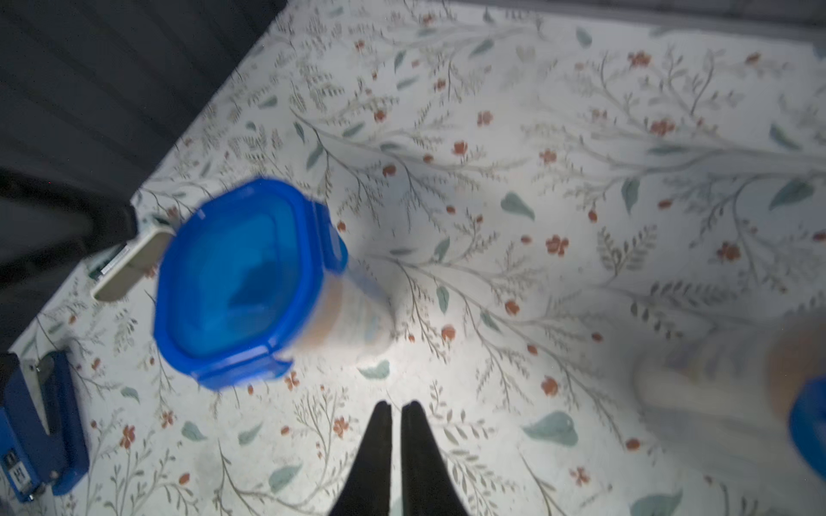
lateral move to align with the blue lid at (251, 253): left 6.9cm
forward reach from the jaw tips to the blue lid at (251, 253): 5.4cm
